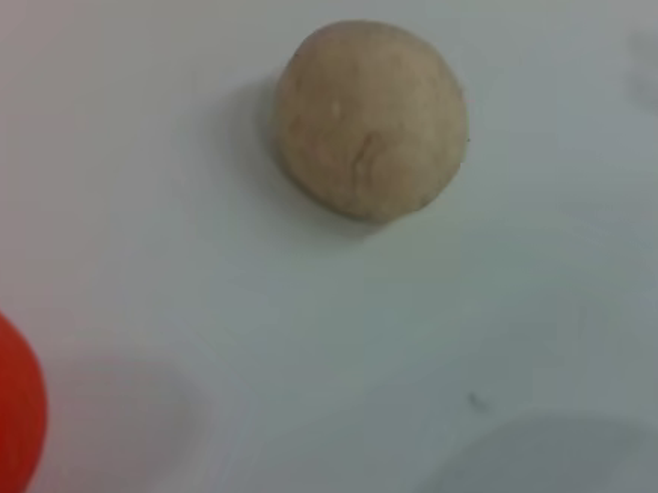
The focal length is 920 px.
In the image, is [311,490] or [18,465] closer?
[18,465]

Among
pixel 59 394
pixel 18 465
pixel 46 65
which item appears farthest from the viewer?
pixel 46 65

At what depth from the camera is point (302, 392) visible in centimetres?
25.4

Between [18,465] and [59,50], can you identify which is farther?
[59,50]

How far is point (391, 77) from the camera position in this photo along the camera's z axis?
263mm

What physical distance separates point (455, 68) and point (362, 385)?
136 millimetres

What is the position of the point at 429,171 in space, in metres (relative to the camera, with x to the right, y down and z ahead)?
(0.029, -0.022, 0.266)

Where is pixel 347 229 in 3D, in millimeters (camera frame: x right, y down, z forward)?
(6, -5, 288)

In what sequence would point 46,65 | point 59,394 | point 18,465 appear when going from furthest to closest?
point 46,65 → point 59,394 → point 18,465

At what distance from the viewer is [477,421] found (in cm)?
26.4

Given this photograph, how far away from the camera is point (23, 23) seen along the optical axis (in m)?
0.29

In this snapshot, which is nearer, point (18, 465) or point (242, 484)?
point (18, 465)

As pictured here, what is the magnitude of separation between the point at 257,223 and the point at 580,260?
0.363 feet

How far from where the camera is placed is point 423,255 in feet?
0.95

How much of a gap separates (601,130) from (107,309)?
196 millimetres

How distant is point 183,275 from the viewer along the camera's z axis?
0.26 metres

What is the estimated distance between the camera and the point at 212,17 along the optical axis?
31.9 cm

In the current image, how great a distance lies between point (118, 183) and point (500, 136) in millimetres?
136

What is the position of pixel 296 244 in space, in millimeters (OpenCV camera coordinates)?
(-10, 0, 279)

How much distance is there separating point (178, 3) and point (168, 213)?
8.5cm

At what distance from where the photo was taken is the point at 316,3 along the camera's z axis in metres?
0.34

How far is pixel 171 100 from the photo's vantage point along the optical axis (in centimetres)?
29.5

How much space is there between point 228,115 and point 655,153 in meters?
0.16
